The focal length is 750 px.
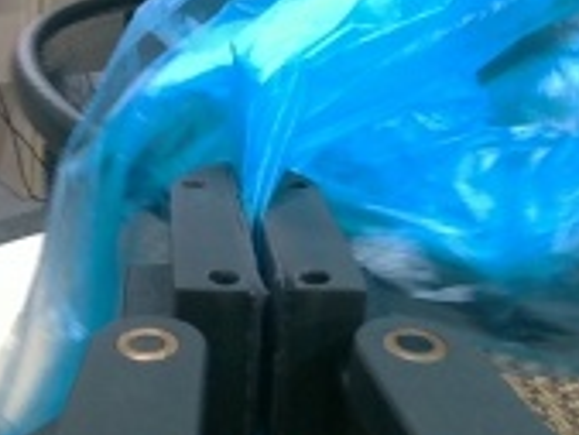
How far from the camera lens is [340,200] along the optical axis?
0.125 meters

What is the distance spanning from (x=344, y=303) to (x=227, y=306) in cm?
1.3

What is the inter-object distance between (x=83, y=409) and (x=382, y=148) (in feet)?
0.263

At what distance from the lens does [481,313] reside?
0.123 m

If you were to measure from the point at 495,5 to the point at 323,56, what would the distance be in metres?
0.042

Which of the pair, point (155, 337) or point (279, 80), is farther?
point (279, 80)

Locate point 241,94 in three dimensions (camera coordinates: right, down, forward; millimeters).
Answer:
(-8, -19, 113)

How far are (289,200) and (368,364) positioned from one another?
36mm

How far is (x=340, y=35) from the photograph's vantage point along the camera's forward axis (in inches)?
4.70

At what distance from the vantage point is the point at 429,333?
0.079m

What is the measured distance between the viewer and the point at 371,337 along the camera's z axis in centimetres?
7.8

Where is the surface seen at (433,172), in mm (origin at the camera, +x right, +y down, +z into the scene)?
(23, -8, 130)

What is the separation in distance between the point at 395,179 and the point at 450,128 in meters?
0.015

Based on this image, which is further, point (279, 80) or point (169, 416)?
point (279, 80)

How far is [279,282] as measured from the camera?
84 millimetres

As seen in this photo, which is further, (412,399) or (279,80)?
(279,80)

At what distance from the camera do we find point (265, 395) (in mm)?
89

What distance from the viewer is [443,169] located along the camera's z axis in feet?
0.427

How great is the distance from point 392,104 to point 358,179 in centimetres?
1.5

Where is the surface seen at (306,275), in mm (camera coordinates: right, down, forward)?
(2, 6, 85)

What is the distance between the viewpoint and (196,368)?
0.068 metres
